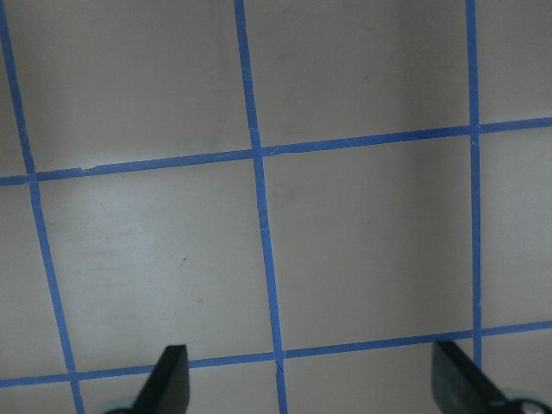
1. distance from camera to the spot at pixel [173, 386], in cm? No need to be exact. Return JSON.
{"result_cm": 13}
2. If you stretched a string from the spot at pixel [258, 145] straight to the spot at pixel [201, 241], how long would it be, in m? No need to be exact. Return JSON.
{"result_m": 0.13}
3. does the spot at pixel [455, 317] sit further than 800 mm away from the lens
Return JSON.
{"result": false}
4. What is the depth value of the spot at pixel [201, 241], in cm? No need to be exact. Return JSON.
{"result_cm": 46}
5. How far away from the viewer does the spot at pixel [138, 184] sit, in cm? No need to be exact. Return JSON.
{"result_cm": 44}
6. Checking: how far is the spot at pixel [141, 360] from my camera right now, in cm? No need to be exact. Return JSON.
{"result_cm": 48}
